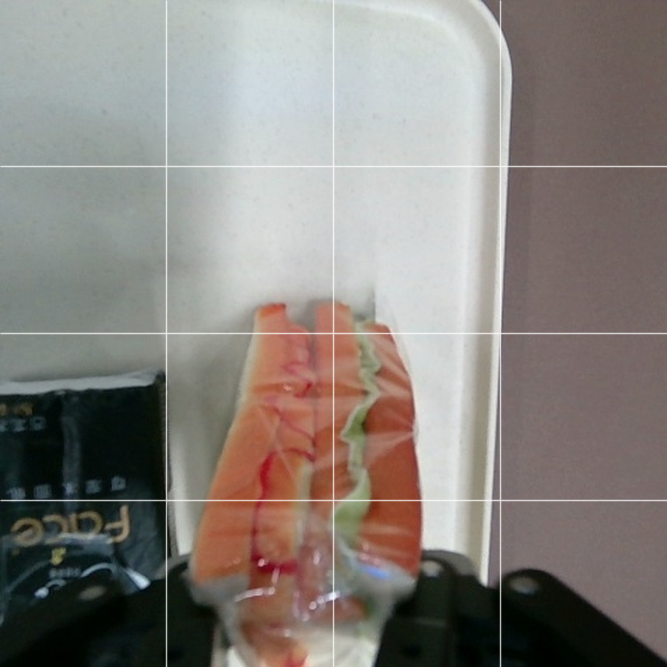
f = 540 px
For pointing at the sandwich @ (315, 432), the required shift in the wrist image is up.
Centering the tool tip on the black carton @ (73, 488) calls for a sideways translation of 75 millimetres left.
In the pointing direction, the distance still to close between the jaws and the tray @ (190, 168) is 42 millimetres.
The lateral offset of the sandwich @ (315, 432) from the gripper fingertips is 2 millimetres left.
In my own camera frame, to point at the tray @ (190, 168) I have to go up.
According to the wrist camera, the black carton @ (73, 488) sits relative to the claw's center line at 8 millimetres up.
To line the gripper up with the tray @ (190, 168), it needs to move 50 millimetres left.
